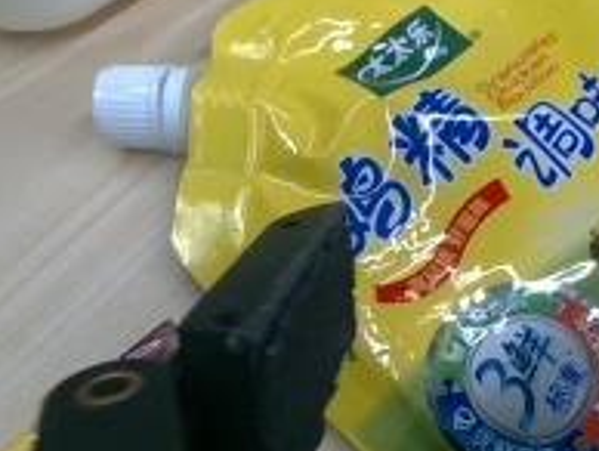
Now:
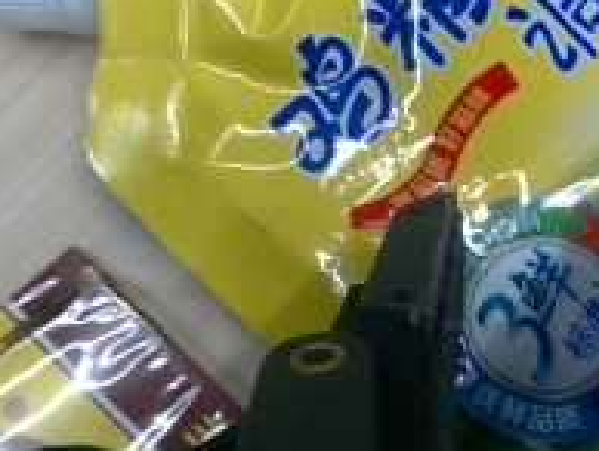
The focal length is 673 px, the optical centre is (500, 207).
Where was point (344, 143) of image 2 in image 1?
[372, 239]
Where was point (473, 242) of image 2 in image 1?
[475, 317]
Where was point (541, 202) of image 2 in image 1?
[528, 288]
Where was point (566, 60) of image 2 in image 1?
[547, 179]
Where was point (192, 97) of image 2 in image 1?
[256, 200]
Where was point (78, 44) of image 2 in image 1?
[166, 161]
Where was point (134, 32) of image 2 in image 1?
[214, 151]
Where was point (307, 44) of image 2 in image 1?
[347, 163]
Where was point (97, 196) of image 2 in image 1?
[171, 278]
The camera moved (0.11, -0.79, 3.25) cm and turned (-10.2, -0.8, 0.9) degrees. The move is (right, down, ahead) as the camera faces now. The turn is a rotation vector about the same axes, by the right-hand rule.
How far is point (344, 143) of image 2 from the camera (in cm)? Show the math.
In image 1: (372, 239)
Lens distortion: small
Corrected for the turn = (372, 239) rotated by (10.2, 0.8, -0.9) degrees = (380, 121)
Parallax in x = 380 - 344 = 36 px
Pixels from centre = 380 - 500 = -120 px
Depth = (focal length * move right - pixels from centre * move ahead) / parallax = (673 * 0.11 - (-120) * 3.25) / 36 = (74.03 - (-390)) / 36 = 464.03 / 36 = 12.9 cm
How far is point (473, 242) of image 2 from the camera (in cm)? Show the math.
In image 1: (475, 317)
Lens distortion: small
Corrected for the turn = (475, 317) rotated by (10.2, 0.8, -0.9) degrees = (485, 197)
Parallax in y = 197 - 242 = -45 px
Pixels from centre = 197 - 207 = -10 px
Depth = (focal length * move down - pixels from centre * move ahead) / parallax = (673 * (-0.79) - (-10) * 3.25) / (-45) = (-531.67 - (-32.5)) / (-45) = -499.17 / (-45) = 11.1 cm
